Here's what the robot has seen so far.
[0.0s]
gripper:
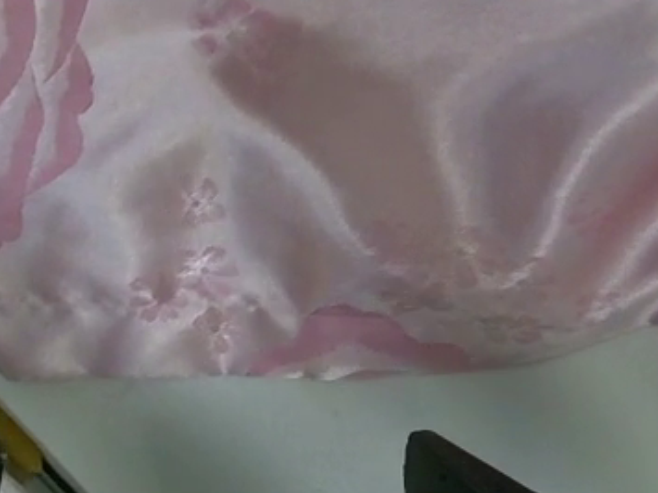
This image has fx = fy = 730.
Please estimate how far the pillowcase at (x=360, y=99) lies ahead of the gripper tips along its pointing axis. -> 11.0 centimetres
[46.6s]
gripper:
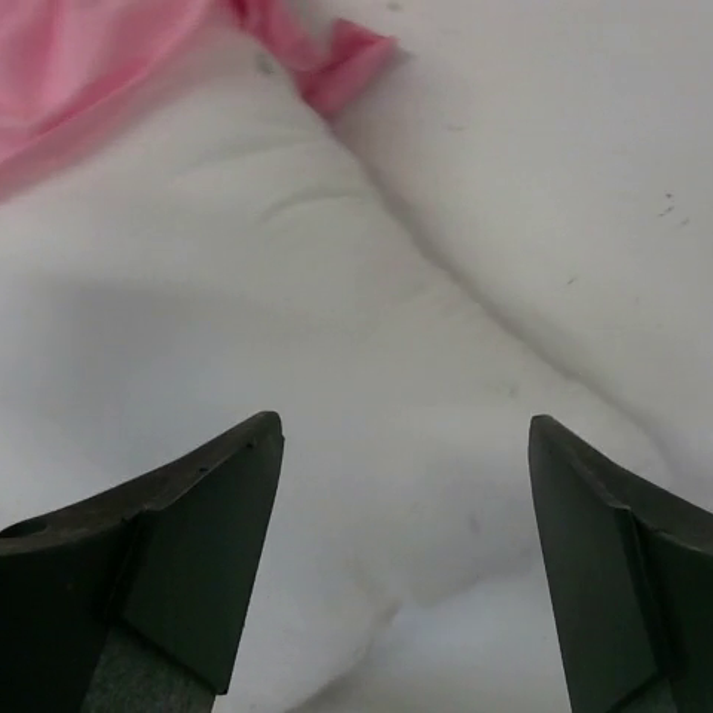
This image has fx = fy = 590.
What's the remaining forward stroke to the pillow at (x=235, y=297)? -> 10.5 centimetres
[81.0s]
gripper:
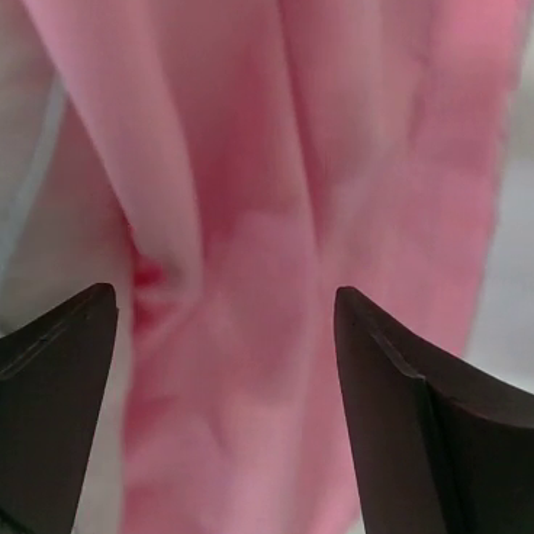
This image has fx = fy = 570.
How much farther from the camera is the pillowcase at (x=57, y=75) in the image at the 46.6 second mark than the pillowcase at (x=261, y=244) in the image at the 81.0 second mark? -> 11.3 centimetres
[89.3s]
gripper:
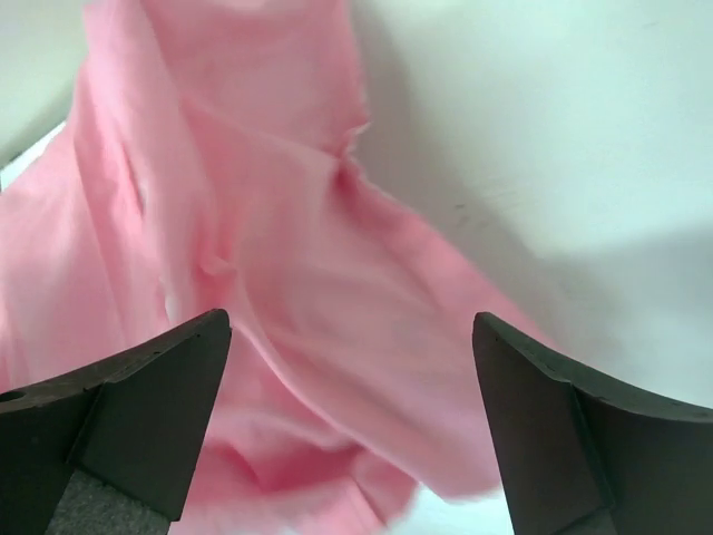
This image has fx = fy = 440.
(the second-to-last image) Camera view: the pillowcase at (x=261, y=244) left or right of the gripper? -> Right
